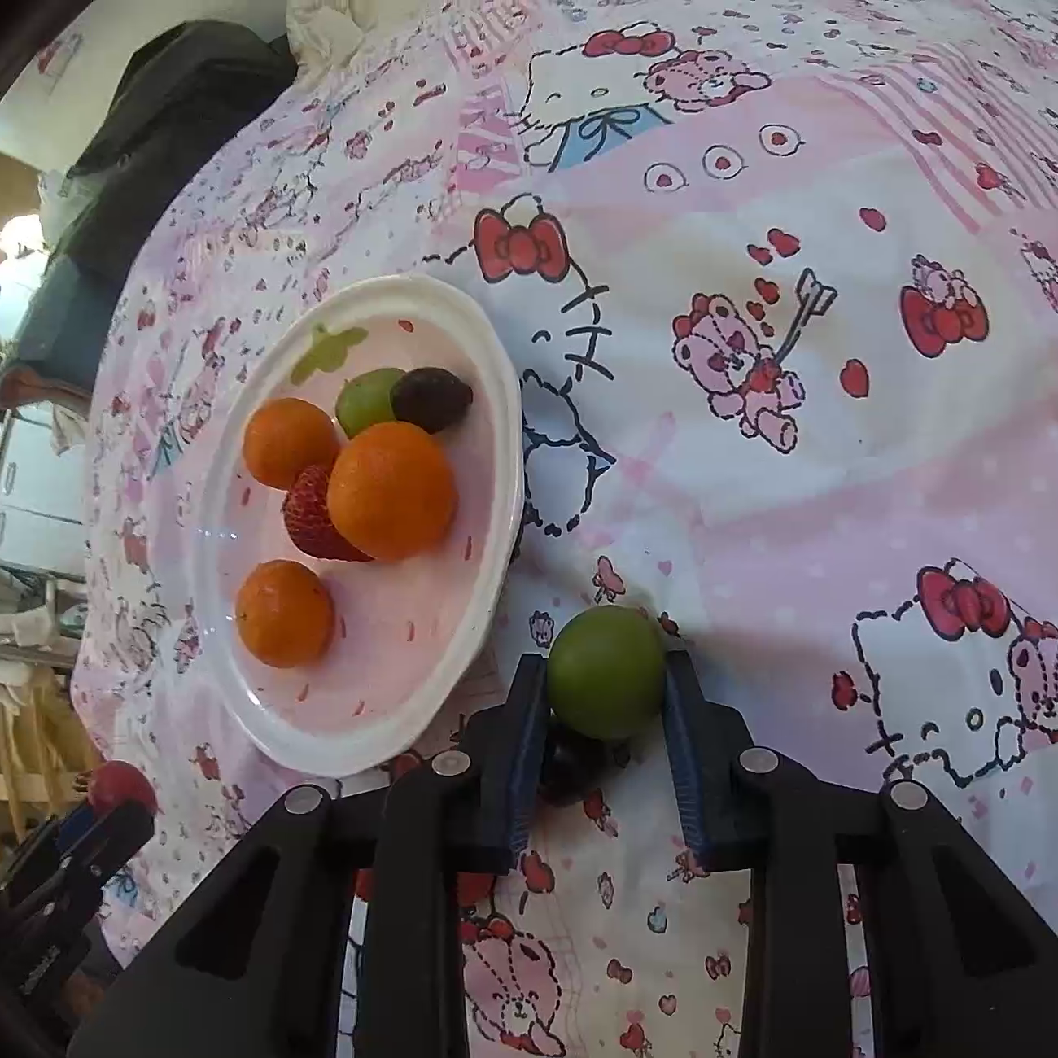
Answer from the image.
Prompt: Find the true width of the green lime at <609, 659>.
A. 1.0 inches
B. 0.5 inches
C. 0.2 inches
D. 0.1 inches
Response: A

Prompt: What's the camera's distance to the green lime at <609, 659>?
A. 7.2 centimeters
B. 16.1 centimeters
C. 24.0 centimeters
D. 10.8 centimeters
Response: D

